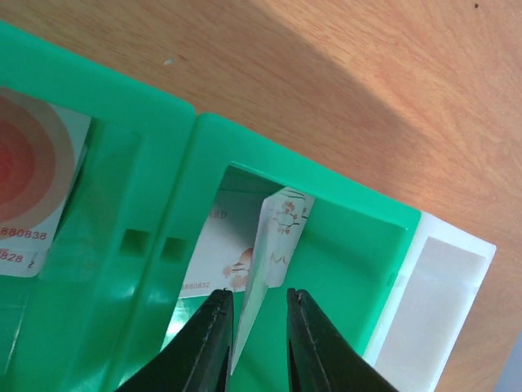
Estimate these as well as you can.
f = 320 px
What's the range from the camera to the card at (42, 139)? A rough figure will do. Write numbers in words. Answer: eleven centimetres
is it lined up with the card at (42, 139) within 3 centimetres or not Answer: no
